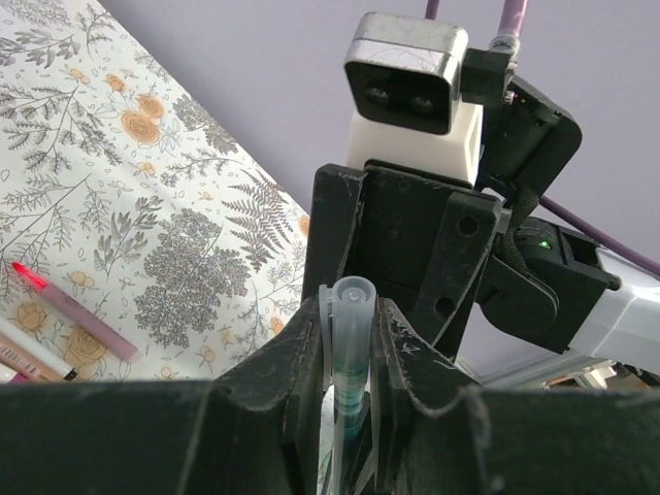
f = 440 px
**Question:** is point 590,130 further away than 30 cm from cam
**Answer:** yes

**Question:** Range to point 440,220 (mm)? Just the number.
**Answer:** 178

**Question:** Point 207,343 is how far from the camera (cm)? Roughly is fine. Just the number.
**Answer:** 40

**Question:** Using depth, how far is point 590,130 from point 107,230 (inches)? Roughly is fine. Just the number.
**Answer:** 20

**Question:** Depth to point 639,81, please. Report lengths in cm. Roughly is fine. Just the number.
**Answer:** 46

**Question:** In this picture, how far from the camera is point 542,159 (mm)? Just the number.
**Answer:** 235

